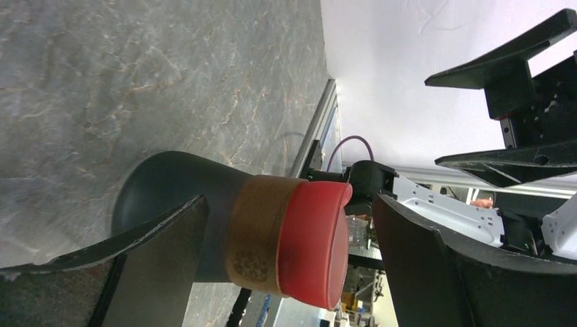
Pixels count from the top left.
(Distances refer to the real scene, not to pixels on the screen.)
est. distance the point at [546, 225] to the point at [348, 112]: 46.9 centimeters
est. distance the point at [122, 206] to the point at [122, 174]: 2.0 centimeters
est. distance the point at [427, 69] to the point at [322, 258]: 61.8 centimeters
